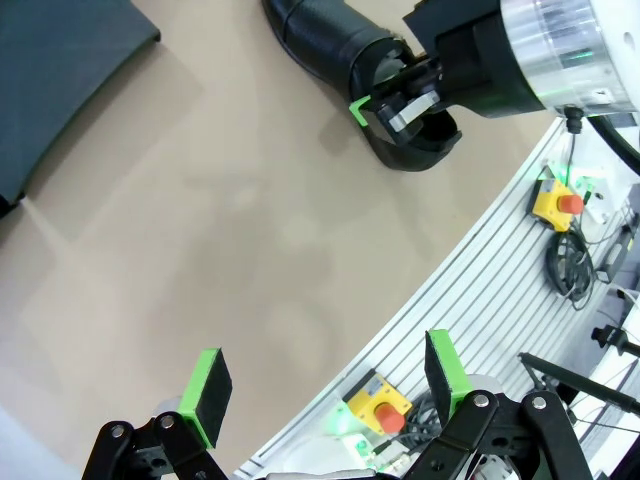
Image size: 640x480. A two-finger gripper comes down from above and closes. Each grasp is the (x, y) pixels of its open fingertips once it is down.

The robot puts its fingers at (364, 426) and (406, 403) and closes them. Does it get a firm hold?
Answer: Yes

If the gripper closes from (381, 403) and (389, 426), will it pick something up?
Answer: Yes

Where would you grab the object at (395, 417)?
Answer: [[371, 425], [399, 404]]

